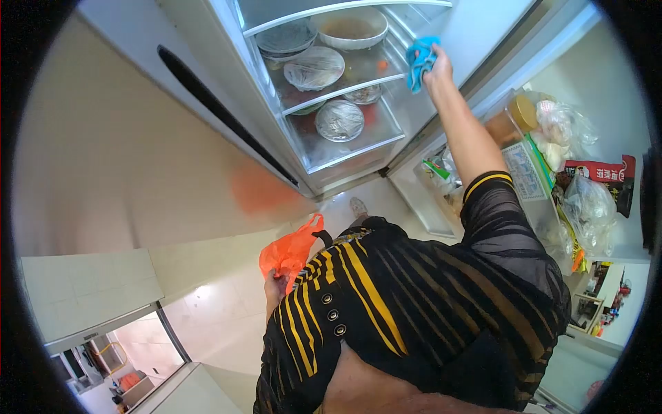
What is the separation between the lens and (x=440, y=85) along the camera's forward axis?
325 mm

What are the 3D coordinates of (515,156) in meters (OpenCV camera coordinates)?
(0.326, -0.082, 0.273)

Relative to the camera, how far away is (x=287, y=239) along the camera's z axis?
2.748 feet

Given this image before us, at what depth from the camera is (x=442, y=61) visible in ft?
1.030

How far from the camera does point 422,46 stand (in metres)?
0.346

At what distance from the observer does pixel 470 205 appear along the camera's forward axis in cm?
28.4

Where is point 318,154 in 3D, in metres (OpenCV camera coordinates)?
(-0.073, -0.205, 0.882)

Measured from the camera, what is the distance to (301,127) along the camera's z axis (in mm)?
904

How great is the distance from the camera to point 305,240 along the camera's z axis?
2.739 feet

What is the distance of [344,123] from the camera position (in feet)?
2.588

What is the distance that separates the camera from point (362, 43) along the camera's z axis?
47.2 cm
